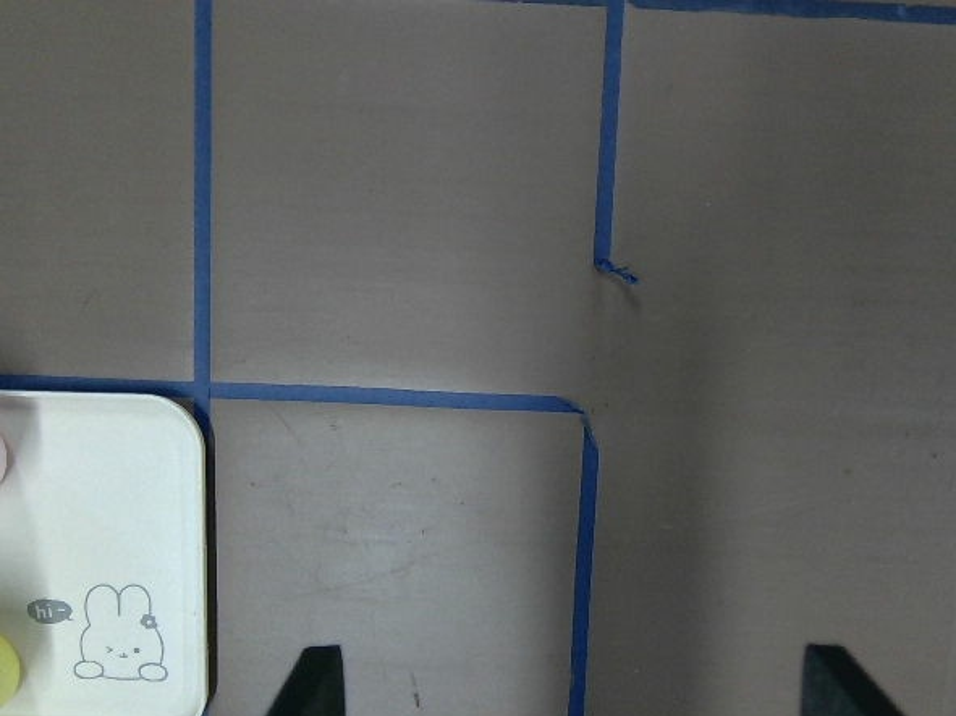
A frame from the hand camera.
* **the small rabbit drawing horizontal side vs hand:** left
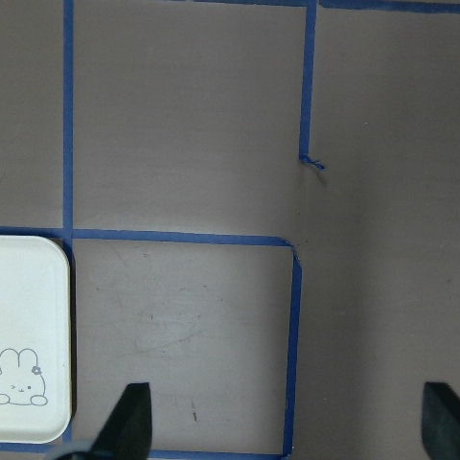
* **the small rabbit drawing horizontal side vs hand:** left
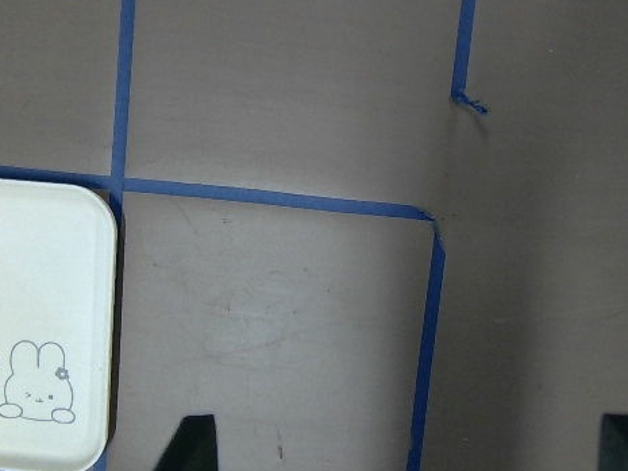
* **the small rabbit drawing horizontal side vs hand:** left
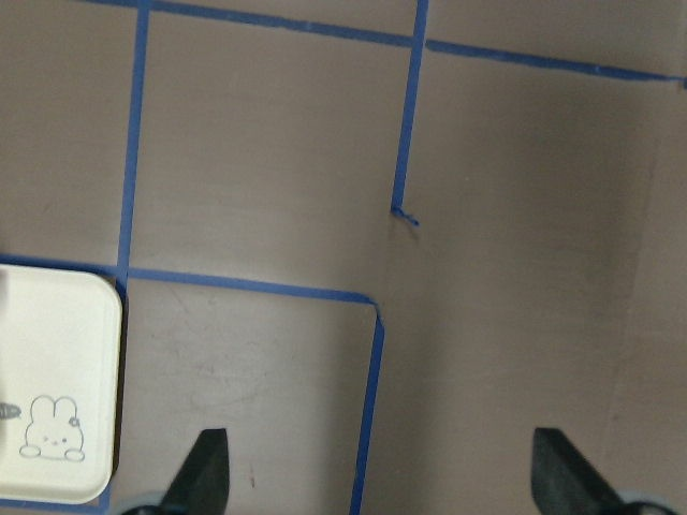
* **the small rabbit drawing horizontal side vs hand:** left
